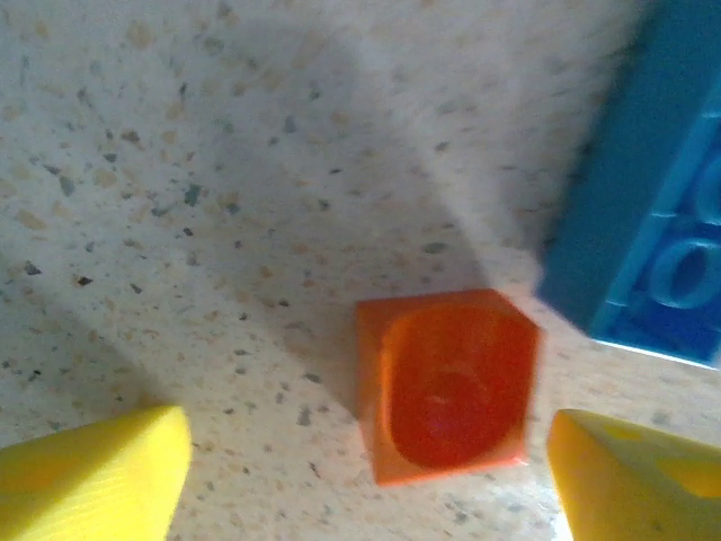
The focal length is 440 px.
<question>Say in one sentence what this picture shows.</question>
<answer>It is a close-up of an orange block and a blue brick on a speckled surface, with yellow gripper tips at the bottom.</answer>
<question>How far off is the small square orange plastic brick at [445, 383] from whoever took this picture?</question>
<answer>92 millimeters</answer>
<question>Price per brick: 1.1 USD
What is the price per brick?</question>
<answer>1.1 USD</answer>
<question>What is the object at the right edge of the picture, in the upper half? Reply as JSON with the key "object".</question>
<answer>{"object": "blue plastic brick"}</answer>
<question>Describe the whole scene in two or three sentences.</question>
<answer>A small orange plastic block with a round hollow in its face sits on a pale speckled surface, with part of a longer blue plastic brick beside it. Two yellow gripper fingers reach in from the bottom corners. Soft shadows fall across the surface, and the image is a little blurry.</answer>
